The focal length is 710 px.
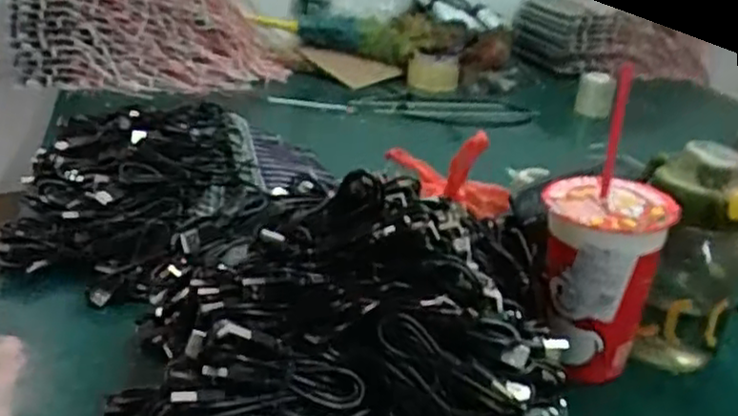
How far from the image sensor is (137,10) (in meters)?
1.11

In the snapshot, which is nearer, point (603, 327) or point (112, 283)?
point (603, 327)

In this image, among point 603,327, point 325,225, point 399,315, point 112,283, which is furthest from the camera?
point 112,283

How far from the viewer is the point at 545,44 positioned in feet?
5.00

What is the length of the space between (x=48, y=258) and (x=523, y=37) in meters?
1.14

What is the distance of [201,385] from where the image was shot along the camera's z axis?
34.7 centimetres

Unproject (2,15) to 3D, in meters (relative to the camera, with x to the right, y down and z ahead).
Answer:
(-0.555, -0.291, 1.079)

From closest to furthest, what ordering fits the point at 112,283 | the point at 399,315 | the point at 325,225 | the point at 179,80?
the point at 399,315, the point at 325,225, the point at 112,283, the point at 179,80

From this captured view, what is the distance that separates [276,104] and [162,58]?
0.659 feet

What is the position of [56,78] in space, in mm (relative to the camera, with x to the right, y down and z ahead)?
(-485, -201, 1108)

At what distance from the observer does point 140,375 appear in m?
0.48

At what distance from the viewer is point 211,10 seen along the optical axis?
3.964ft

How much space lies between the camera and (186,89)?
1234mm

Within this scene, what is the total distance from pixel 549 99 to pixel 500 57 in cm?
18.7

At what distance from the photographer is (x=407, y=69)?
141.8cm

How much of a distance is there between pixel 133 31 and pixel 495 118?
61.7cm

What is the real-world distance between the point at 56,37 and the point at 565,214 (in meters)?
0.89

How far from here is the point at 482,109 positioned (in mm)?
1249

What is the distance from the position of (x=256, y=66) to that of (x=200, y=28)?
0.435 feet

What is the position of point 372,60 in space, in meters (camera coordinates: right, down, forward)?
(0.007, -0.294, 1.420)

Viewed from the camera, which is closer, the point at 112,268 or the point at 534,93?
the point at 112,268

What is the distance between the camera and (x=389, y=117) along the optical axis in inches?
47.43

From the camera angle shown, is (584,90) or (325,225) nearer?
(325,225)
